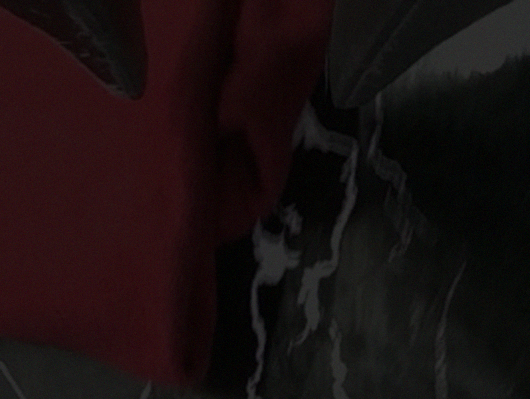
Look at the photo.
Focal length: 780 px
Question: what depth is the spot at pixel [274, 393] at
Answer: 14.8cm or so.

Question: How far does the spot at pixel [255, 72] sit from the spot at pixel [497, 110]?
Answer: About 4.6cm, straight-line.

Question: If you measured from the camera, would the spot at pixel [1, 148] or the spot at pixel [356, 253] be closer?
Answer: The spot at pixel [356, 253], it seems.

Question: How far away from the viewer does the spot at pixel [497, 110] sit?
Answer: Close to 14.3cm.

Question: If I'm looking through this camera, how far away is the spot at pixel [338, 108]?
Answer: It's about 16.1cm away.

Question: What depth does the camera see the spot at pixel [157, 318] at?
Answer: 14.2cm.

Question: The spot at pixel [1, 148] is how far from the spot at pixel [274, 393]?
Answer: approx 8.8cm

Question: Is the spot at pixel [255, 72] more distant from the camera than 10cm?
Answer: yep

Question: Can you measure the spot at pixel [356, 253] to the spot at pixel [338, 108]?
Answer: Roughly 3.2cm.

